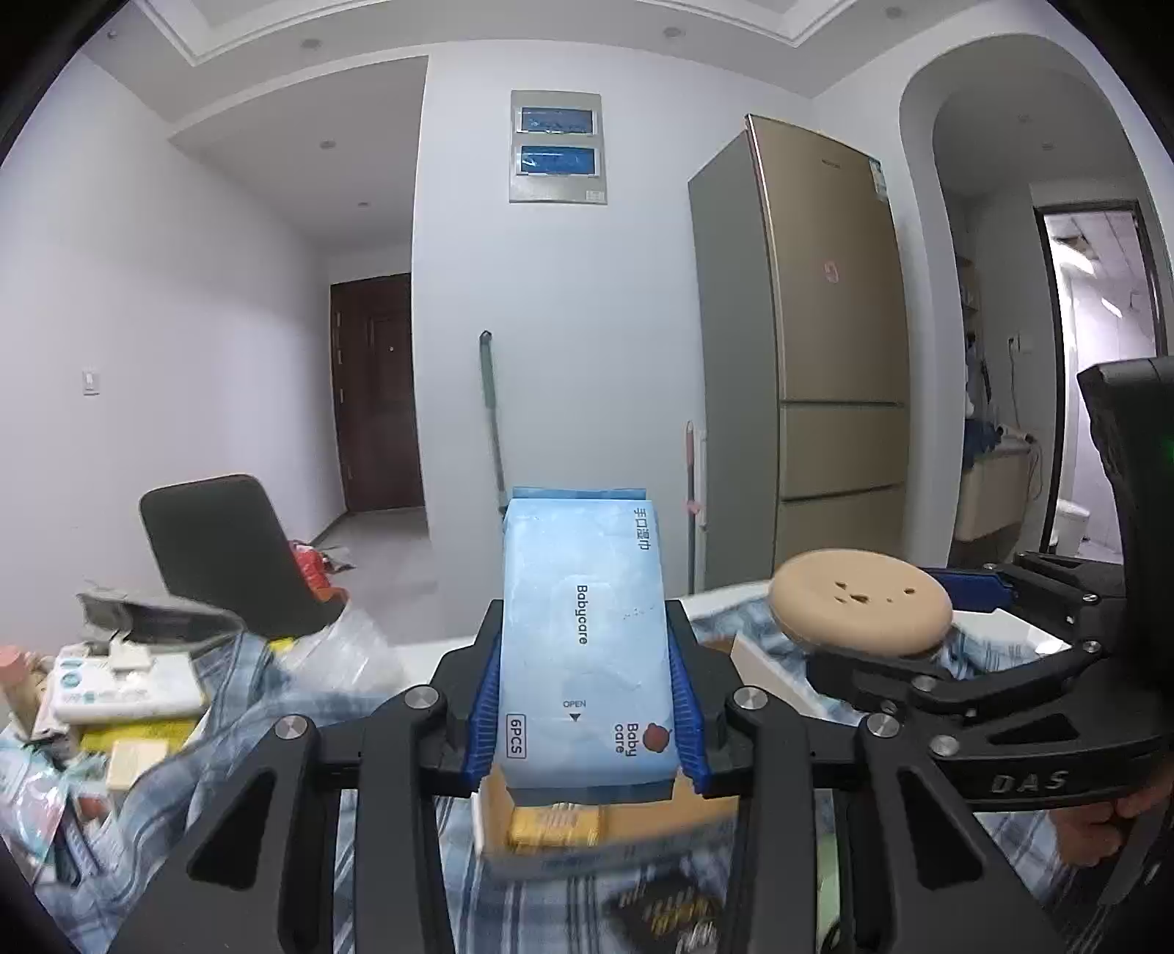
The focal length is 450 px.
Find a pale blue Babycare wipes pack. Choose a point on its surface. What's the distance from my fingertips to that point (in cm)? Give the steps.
Where the fingertips would meet: at (585, 613), depth ~ 13.1 cm
Pale blue Babycare wipes pack: at (585, 710), depth ~ 8.8 cm
Forward = object depth - fingertip depth = 8.8 - 13.1 = -4.3 cm
Right of the fingertips ~ 0.0 cm
Down from the fingertips ~ 1.1 cm
Total distance = sqrt(forward**2 + right**2 + down**2) = sqrt((-4.3)**2 + 0.0**2 + 1.1**2) = 4.4 cm
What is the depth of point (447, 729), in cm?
7.0
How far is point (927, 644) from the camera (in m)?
0.120
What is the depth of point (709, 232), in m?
1.241
